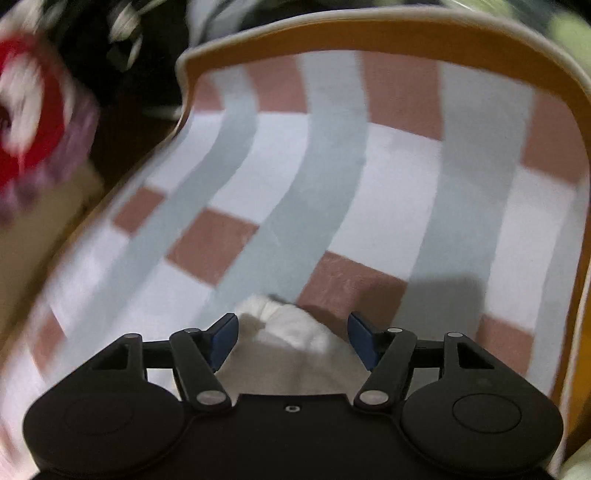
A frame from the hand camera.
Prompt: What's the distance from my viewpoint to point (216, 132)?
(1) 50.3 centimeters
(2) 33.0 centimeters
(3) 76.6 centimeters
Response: 2

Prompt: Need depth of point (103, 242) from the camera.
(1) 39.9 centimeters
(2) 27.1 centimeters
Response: 2

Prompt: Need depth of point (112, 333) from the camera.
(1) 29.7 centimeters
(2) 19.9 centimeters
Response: 2

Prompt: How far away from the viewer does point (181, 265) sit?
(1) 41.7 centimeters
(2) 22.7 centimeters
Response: 2

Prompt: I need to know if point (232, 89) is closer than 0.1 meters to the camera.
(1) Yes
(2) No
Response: 2

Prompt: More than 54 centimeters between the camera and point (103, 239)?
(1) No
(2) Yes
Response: 1

